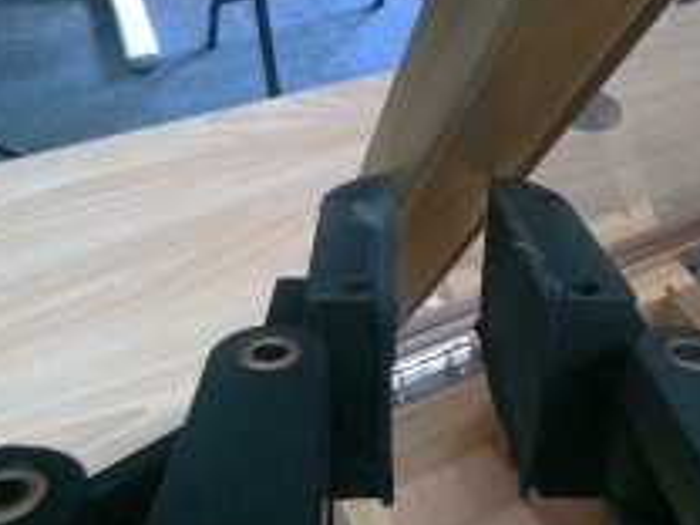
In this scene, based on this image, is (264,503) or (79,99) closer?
(264,503)

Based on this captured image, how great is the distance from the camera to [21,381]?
33.9 cm

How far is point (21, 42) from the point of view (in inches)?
63.77

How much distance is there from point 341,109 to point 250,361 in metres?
0.418

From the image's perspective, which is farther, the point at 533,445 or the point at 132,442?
the point at 132,442

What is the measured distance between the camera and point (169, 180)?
16.87 inches

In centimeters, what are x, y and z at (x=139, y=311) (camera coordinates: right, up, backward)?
(-10.3, -2.3, -36.4)

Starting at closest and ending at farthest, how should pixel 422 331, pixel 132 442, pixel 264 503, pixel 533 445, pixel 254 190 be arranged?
pixel 264 503
pixel 533 445
pixel 422 331
pixel 132 442
pixel 254 190

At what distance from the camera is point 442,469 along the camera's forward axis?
30.6 centimetres

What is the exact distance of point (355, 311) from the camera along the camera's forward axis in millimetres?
77

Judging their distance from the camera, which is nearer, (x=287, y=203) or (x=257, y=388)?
(x=257, y=388)

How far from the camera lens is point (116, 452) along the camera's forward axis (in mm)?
316

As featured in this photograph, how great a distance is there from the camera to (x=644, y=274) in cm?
28.4

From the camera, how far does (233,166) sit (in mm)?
436

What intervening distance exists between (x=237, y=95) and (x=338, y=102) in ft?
3.482

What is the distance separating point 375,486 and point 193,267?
12.45 inches

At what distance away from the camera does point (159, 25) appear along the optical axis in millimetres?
1661

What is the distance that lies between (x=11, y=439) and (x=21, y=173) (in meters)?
0.175

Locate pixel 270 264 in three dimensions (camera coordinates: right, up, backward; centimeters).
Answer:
(-4.1, 0.0, -38.6)

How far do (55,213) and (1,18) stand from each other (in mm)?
1524

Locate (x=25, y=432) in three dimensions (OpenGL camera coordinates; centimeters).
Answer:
(-13.9, -7.3, -32.2)

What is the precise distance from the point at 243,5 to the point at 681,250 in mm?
1594

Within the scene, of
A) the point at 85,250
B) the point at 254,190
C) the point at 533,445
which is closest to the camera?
the point at 533,445
